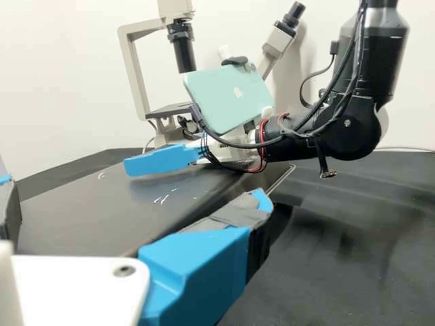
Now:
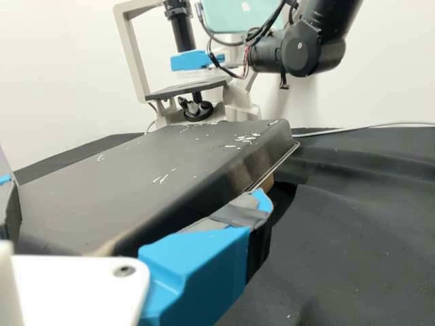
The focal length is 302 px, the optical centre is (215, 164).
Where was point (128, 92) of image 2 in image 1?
[127, 109]
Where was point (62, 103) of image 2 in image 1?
[62, 117]
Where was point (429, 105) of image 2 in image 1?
[421, 131]
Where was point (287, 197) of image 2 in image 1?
[283, 217]
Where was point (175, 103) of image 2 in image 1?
[174, 121]
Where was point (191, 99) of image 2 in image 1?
[190, 118]
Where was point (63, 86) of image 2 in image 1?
[63, 101]
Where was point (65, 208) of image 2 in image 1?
[66, 226]
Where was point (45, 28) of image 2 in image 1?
[49, 45]
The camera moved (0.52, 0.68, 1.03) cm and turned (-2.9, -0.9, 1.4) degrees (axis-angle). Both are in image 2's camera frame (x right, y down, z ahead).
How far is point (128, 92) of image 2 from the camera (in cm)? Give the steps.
Match in image 1: (127, 109)
Lens distortion: small
With the camera's turn undone = (127, 109) rotated by (2.9, 0.9, -1.4) degrees = (130, 95)
Shift in y = 95 − 92 = 3 px, too small to triangulate
Depth ≈ 116.2 cm
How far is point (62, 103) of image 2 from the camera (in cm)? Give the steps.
Match in image 1: (62, 117)
Lens distortion: small
With the camera's turn undone = (62, 117) rotated by (2.9, 0.9, -1.4) degrees = (65, 105)
Shift in x = 65 − 62 = 3 px, too small to triangulate
Depth ≈ 119.8 cm
